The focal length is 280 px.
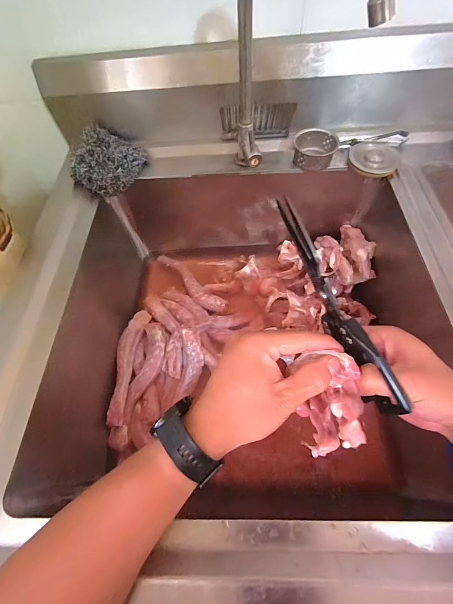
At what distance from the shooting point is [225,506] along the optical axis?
0.459 metres

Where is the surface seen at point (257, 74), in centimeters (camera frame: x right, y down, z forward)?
(5.0, -37.3, 45.7)

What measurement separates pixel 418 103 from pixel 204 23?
0.423 metres

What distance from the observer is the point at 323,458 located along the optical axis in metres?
0.463

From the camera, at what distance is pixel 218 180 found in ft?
2.328

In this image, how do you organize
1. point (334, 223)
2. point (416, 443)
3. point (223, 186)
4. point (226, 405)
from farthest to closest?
point (223, 186), point (334, 223), point (416, 443), point (226, 405)

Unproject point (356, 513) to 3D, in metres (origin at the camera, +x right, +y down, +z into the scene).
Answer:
(0.201, 0.326, 0.431)

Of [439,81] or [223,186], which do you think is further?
[223,186]

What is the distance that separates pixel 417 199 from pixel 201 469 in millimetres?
490

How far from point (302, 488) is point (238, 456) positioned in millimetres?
113

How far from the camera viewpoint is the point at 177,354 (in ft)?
1.761

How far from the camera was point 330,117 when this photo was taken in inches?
22.61

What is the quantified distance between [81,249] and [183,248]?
0.298 metres

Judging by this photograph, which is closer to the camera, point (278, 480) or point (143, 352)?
point (278, 480)

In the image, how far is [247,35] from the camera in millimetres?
341

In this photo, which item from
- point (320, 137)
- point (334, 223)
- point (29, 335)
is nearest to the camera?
point (29, 335)

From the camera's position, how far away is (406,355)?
24.8cm

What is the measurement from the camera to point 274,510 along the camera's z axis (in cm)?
44.7

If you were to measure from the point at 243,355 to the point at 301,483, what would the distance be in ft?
1.150

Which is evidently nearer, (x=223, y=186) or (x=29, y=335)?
(x=29, y=335)

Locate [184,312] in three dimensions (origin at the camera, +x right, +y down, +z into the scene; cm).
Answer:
(-8.9, 2.3, 59.6)

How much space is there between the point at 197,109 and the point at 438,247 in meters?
0.462

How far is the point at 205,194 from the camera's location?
716mm
